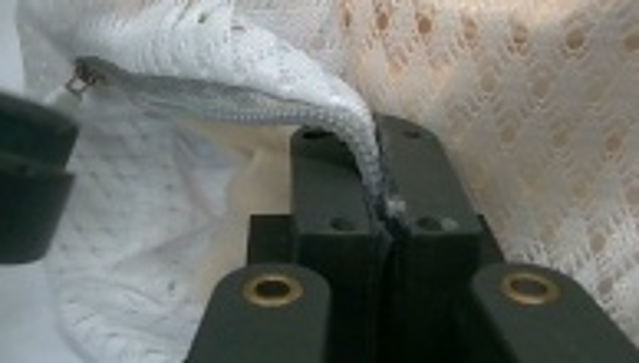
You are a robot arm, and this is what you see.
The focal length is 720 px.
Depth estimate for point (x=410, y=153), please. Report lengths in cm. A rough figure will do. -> In this image, the depth of point (x=410, y=153) is roughly 10cm.
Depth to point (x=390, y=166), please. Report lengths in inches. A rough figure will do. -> Relative to the camera, point (x=390, y=166) sits at a depth of 4in.
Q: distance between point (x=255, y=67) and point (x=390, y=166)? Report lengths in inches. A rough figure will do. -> The vector from point (x=255, y=67) to point (x=390, y=166) has a length of 1in.
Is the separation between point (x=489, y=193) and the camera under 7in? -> yes
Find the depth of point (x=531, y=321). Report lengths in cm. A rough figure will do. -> In camera coordinates, point (x=531, y=321) has a depth of 7cm.
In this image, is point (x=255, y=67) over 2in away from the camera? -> yes
